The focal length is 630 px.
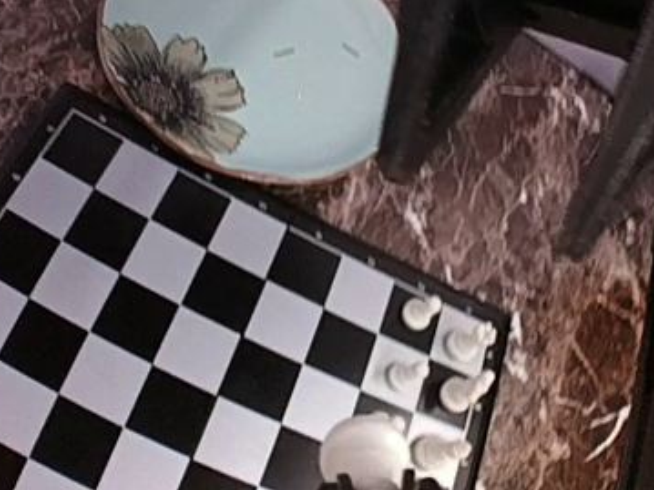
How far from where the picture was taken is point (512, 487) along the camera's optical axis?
1.088 ft

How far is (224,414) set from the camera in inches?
10.83

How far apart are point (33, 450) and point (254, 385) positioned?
10.5 centimetres

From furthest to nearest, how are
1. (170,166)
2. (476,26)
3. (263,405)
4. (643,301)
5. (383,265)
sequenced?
(643,301), (383,265), (170,166), (263,405), (476,26)

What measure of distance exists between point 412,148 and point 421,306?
6.81 inches

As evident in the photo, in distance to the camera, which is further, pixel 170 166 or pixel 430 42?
pixel 170 166

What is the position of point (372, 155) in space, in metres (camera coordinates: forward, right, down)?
(0.350, 0.026, -0.050)

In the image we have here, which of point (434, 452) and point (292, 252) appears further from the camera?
point (292, 252)

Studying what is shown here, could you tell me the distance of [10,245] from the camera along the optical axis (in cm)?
26.3

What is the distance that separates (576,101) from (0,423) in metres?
0.467

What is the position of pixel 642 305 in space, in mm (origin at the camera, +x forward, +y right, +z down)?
(424, 233, 49)

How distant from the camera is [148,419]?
0.262 m

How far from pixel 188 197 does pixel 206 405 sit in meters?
0.102

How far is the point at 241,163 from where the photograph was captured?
323 millimetres

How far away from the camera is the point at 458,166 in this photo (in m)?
0.405

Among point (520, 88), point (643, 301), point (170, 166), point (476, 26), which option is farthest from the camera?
point (520, 88)

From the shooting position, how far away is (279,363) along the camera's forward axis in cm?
29.4

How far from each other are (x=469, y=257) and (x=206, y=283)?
16.8 cm

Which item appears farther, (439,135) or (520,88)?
(520,88)

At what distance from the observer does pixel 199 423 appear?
269mm

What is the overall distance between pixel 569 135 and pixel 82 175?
14.09 inches

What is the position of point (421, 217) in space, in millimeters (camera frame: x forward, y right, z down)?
(378, 58, -16)

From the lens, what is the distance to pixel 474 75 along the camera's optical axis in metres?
0.178
